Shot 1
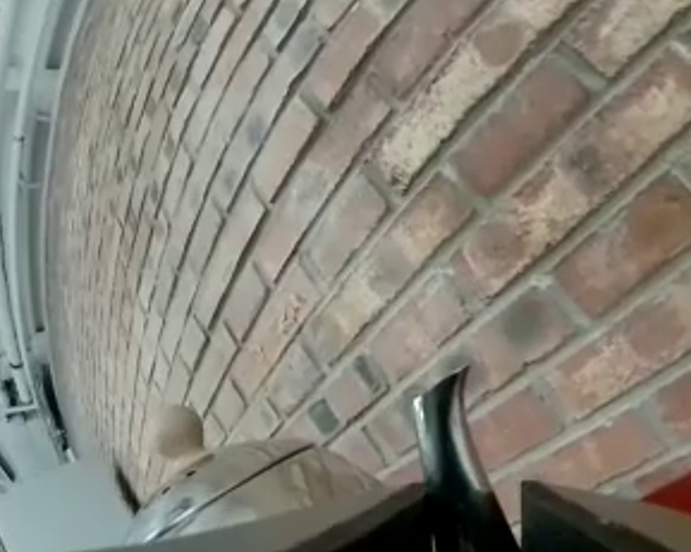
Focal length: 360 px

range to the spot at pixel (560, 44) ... 20cm
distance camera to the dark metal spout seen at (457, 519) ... 9cm
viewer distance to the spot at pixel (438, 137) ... 27cm
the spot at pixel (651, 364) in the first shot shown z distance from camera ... 18cm
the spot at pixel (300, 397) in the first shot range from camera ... 43cm
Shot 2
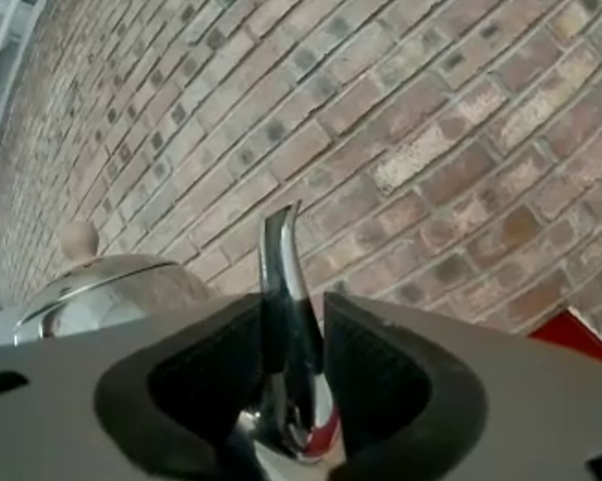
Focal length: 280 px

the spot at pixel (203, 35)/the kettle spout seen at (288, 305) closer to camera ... the kettle spout seen at (288, 305)
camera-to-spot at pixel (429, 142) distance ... 36cm
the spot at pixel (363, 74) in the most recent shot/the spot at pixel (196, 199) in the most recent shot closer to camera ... the spot at pixel (363, 74) in the most recent shot
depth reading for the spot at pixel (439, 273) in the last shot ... 41cm
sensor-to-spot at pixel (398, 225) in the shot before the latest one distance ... 30cm
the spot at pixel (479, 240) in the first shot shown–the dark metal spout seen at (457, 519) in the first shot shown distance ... 21cm
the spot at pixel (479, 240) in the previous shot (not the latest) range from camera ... 26cm
